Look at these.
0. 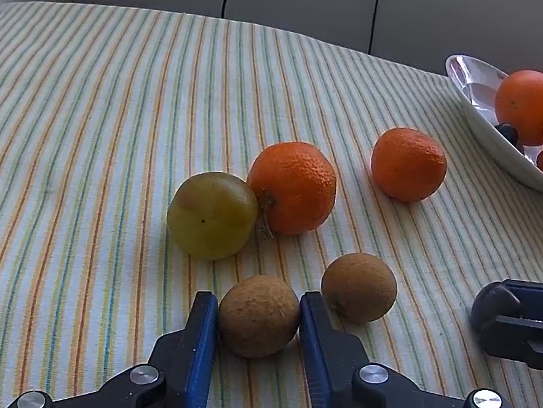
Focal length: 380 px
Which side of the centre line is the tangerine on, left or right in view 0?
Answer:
right
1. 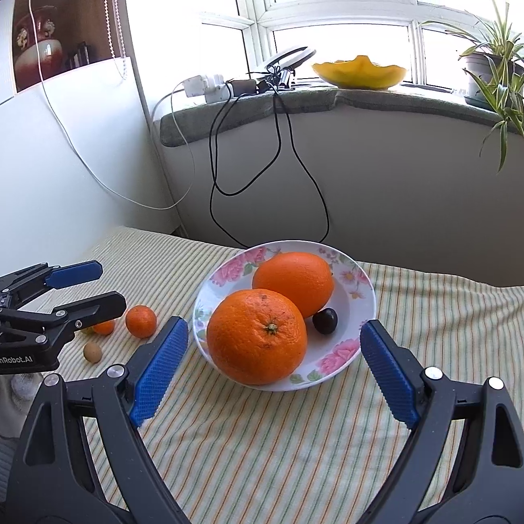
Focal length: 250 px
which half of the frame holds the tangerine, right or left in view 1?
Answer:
left
